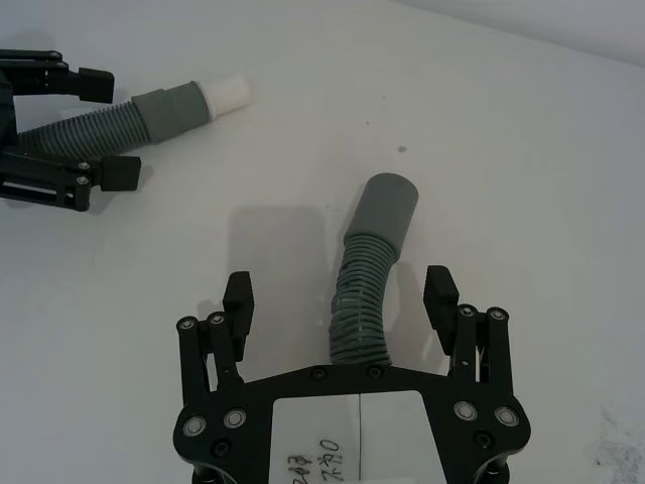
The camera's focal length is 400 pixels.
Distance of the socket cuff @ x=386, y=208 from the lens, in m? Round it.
Roughly 0.17 m.
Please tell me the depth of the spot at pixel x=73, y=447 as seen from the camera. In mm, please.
I'd say 149 mm.
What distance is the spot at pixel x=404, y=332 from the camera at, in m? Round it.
The camera is 0.17 m from the spot at pixel x=404, y=332.
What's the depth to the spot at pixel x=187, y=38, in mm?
Approximately 263 mm.
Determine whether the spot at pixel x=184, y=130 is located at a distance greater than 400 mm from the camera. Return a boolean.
false
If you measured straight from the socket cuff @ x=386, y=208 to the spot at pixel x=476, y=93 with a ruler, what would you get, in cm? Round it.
Straight line: 13 cm.
